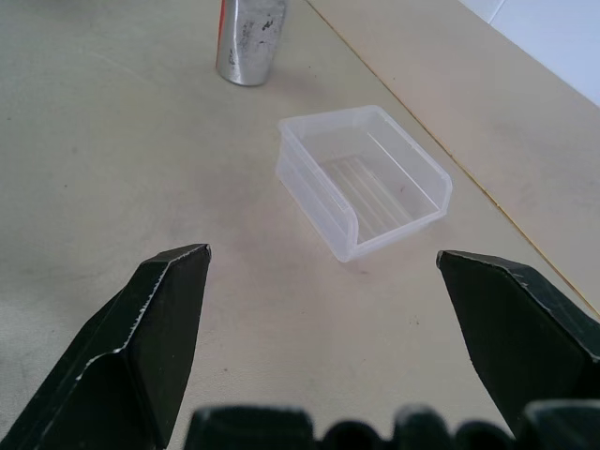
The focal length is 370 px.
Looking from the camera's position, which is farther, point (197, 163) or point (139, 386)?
point (197, 163)

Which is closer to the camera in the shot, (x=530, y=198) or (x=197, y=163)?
(x=197, y=163)

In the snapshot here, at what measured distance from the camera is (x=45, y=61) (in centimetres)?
30.4

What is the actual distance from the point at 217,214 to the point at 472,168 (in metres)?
0.277

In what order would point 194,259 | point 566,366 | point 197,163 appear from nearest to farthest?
point 566,366 < point 194,259 < point 197,163

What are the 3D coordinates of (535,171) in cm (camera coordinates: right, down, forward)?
(27.5, -6.2, 42.0)

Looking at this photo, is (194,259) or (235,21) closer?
(194,259)

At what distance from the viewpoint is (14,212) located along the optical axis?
0.710 feet

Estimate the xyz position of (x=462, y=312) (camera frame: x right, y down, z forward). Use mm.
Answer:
(42, 22, 92)

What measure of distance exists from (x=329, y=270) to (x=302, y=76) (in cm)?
24.6

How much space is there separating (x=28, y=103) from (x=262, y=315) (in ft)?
0.775

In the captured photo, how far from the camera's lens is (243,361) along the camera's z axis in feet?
0.650

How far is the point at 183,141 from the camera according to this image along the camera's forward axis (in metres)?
0.292

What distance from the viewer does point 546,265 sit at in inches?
12.67

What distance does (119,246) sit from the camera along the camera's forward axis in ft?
0.726

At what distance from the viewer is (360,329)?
230mm

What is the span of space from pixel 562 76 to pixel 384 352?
2.126ft

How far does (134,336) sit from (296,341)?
0.163 m

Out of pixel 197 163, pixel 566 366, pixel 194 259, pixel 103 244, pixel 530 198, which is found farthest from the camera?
pixel 530 198

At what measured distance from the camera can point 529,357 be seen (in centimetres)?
6.8

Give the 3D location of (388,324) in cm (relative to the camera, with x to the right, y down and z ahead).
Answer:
(6.0, 6.4, 23.8)

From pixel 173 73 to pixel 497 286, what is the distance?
345 mm

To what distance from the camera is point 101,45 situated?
33.9 cm
